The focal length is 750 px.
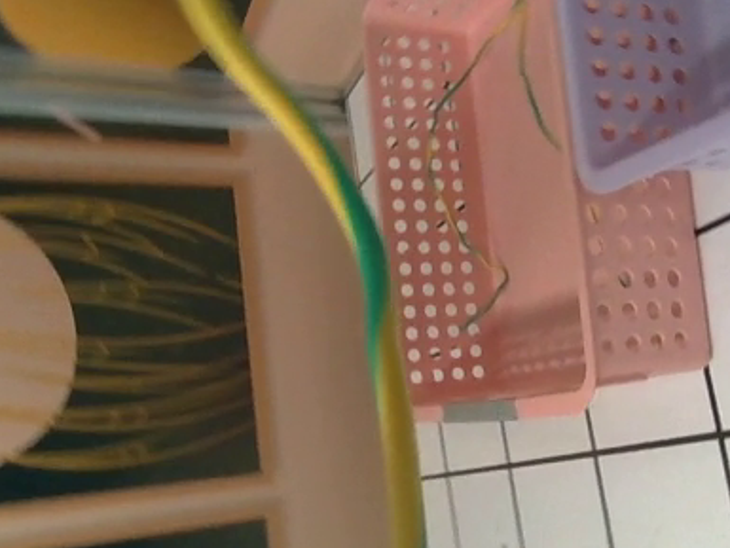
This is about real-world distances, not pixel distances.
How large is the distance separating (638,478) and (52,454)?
0.527 metres

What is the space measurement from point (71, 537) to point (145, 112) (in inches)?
16.64

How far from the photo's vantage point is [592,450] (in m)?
0.437

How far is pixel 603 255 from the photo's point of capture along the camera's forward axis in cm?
32.8

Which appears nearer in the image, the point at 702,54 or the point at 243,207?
the point at 702,54

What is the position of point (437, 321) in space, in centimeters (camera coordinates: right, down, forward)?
(5.0, 3.3, 51.5)

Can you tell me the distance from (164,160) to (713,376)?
619 mm

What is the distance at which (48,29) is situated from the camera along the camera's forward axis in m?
0.726

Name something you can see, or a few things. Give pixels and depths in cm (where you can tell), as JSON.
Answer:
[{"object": "yellow-green cable", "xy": [338, 200]}, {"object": "pink basket", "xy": [493, 304], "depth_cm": 52.7}]

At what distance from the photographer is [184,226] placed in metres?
0.799

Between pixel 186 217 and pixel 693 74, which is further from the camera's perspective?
pixel 186 217

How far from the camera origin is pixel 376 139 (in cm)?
53.0

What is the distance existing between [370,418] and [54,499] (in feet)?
1.021

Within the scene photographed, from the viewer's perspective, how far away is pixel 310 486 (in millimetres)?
755

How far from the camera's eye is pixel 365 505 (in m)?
0.765

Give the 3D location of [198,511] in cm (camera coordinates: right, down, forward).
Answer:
(-16.0, 22.8, 71.6)

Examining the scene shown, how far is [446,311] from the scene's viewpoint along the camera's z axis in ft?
1.701

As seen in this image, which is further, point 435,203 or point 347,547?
point 347,547
